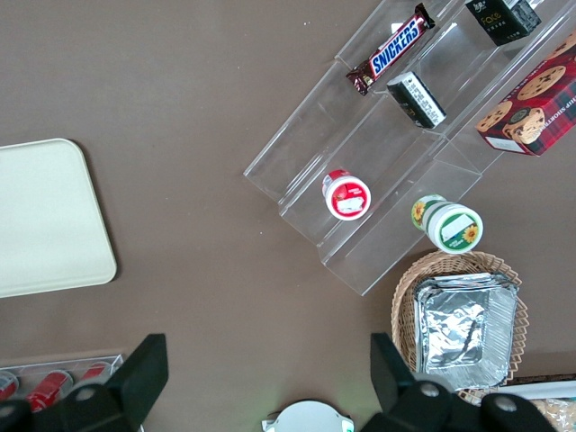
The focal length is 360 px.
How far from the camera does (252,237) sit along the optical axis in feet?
2.068

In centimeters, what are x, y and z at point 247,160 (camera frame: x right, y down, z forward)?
(-7.6, -8.7, 59.2)

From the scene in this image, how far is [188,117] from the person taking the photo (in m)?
0.570

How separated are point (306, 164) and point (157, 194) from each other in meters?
0.258

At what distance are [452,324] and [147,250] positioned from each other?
0.546 m

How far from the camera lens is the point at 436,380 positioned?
63.1 cm

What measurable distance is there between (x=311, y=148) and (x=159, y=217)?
0.937 feet

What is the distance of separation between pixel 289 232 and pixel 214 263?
0.146 meters

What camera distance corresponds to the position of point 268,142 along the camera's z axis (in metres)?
0.583

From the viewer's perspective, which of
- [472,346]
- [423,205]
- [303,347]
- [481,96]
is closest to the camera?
[423,205]

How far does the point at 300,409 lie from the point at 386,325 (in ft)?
0.818

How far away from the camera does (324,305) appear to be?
26.52 inches

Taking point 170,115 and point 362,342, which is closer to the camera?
point 170,115

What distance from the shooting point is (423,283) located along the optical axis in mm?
619

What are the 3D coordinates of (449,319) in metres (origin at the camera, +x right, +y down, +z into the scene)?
(0.266, 0.181, 0.613)

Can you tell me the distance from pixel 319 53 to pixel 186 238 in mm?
378

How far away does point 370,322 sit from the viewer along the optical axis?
0.688 meters

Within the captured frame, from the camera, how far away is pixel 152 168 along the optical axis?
592 millimetres

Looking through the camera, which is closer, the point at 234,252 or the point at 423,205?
the point at 423,205

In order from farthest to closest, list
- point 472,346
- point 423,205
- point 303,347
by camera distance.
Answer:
1. point 303,347
2. point 472,346
3. point 423,205

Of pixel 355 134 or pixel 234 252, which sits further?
pixel 234 252

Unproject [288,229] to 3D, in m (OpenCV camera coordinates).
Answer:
(-0.009, 0.029, 0.629)

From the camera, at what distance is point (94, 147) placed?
579 mm
